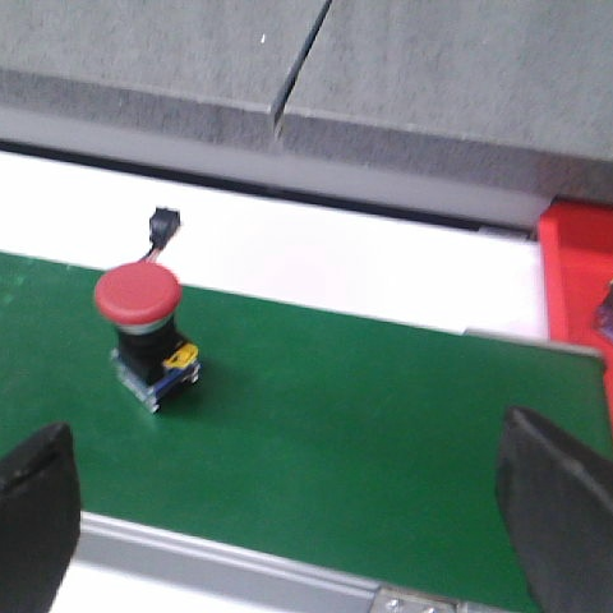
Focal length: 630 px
Input: What left-right shift would put the TCP in line with the red button at <138, 293>?
Output: left: 66 millimetres
Input: What distance along the pointing axis separates the jaws from the red button at <138, 293>?
Output: about 156 millimetres
